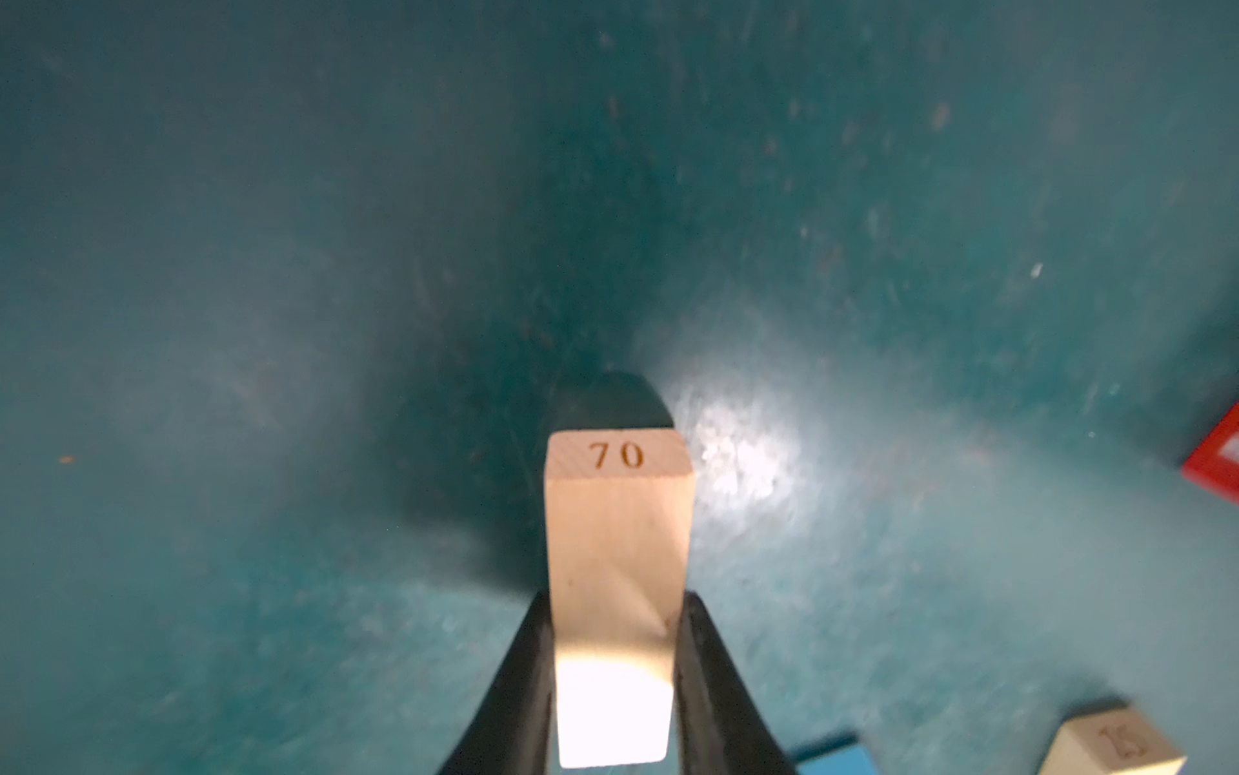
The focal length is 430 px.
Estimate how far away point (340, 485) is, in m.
0.081
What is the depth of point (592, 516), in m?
0.069
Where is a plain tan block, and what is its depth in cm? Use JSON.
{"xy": [617, 475], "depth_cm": 6.7}
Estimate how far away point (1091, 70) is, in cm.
6.4
